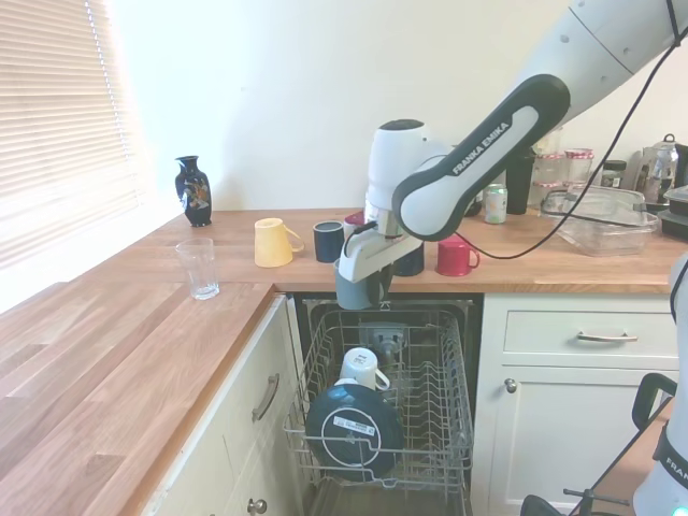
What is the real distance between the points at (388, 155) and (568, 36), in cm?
27.0
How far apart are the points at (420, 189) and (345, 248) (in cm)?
19.0
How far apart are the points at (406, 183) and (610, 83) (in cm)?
24.9
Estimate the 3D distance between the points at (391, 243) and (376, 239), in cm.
5.6
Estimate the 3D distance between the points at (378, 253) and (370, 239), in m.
0.045
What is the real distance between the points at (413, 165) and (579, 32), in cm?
26.5
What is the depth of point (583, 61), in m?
0.458
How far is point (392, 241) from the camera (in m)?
0.766
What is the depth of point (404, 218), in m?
0.579
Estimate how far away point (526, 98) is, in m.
0.472
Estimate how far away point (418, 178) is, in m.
0.559
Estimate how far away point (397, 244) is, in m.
0.777
